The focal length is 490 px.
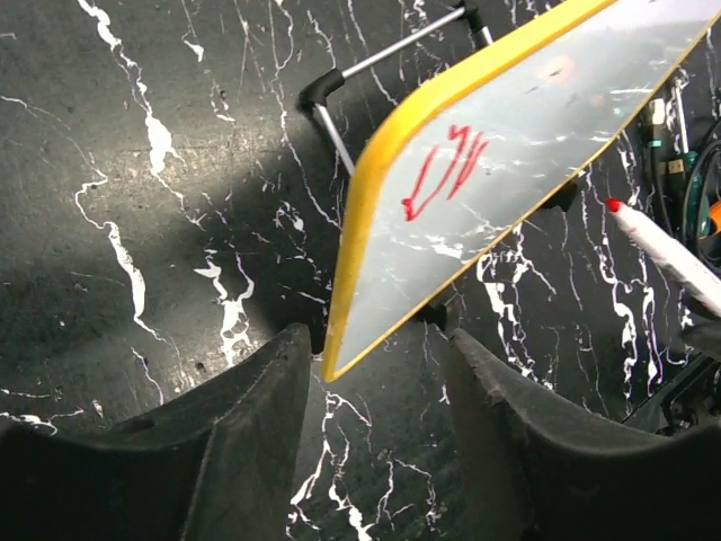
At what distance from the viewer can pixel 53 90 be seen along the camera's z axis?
8.95 inches

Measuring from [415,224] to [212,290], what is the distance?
0.490 ft

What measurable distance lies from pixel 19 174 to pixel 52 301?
0.193ft

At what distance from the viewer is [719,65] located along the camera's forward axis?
1.675 feet

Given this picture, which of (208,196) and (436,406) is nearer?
(208,196)

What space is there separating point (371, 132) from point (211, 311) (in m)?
0.145

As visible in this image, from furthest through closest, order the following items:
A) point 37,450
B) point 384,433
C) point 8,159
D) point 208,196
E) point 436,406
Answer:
point 436,406
point 384,433
point 208,196
point 8,159
point 37,450

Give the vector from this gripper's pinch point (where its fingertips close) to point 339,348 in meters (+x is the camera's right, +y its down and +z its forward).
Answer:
(-0.014, 0.016, 0.070)

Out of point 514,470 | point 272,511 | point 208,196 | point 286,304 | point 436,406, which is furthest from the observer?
point 436,406

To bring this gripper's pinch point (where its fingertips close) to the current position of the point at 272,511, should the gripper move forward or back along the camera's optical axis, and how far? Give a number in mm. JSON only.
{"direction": "back", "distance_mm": 54}

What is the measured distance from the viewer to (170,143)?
252 mm

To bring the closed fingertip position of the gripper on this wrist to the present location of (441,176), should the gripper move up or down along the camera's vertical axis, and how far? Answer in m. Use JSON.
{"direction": "up", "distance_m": 0.045}

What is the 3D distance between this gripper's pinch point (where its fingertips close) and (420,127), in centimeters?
6.9

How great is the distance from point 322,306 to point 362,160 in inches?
7.89

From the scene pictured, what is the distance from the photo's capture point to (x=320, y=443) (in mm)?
302

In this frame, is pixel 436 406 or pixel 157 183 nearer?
pixel 157 183

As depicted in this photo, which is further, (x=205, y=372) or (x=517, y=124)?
(x=205, y=372)

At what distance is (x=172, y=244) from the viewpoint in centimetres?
25.5

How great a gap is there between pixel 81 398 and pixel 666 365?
521 millimetres

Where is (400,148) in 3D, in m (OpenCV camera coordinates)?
(0.008, -0.025, 0.100)

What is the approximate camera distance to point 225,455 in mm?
66

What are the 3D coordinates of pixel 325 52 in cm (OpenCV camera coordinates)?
(-2.1, -12.9, 29.0)

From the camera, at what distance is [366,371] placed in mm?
315

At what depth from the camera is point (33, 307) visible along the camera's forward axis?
22.8 centimetres

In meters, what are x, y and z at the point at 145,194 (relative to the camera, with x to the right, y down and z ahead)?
(-0.107, -0.038, 0.248)

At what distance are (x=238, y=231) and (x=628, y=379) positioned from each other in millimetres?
398

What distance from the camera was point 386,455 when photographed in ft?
1.070
